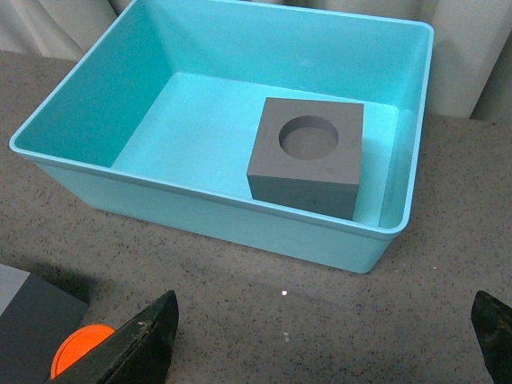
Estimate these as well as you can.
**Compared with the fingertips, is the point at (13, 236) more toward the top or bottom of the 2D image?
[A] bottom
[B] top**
[B] top

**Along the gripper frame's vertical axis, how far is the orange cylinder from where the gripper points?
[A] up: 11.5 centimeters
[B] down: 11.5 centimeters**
[B] down: 11.5 centimeters

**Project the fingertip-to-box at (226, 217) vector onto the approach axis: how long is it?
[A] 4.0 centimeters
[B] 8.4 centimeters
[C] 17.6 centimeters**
[C] 17.6 centimeters

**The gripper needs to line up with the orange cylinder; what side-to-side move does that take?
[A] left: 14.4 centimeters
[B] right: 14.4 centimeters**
[A] left: 14.4 centimeters

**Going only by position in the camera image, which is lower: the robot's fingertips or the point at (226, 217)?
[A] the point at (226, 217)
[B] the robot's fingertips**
[B] the robot's fingertips

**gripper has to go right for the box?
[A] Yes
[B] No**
[B] No

